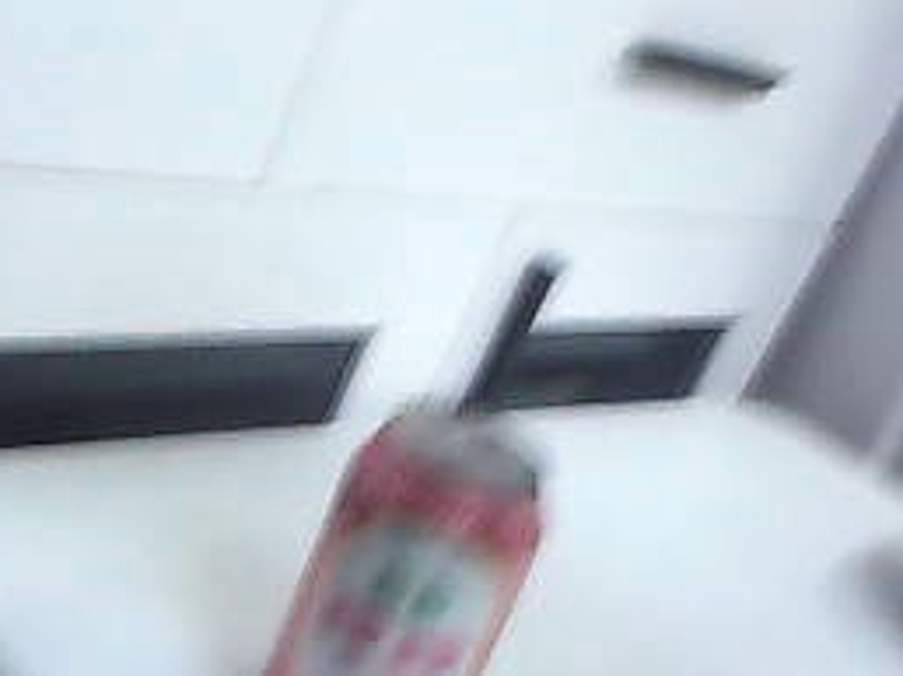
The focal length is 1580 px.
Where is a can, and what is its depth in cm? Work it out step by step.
Pixel: (414, 576)
Opposite edges: (313, 557), (497, 635)
Size in the image = √((497 − 313)² + (635 − 557)²) = 200 px
Physical size ≈ 6.1 cm
Depth = focal length × physical size ÷ size in the image = 1580 × 6.1 ÷ 200 = 48.2 cm
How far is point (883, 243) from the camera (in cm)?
106.3
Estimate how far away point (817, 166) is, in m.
1.019
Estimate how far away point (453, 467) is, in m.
0.473
